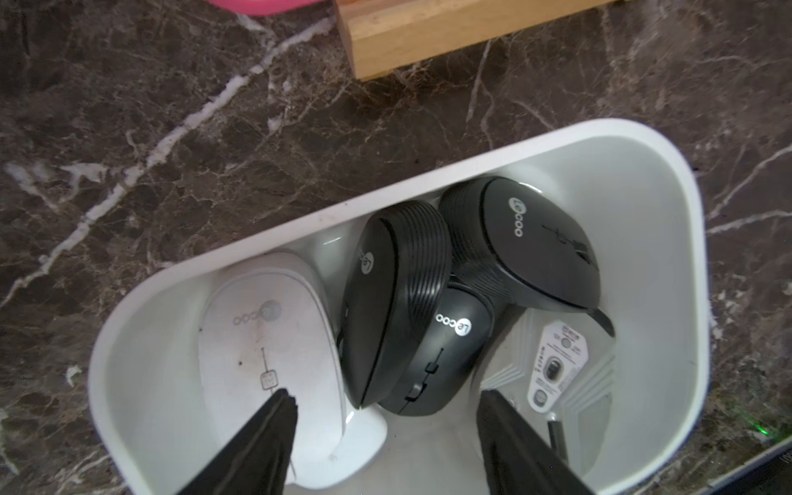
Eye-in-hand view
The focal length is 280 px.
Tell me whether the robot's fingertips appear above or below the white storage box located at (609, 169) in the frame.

Below.

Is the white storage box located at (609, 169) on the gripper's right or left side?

right

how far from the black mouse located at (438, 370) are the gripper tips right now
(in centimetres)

6

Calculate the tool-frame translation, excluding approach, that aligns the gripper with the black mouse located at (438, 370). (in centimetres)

3 right, then 4 down

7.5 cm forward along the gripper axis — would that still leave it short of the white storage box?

No.

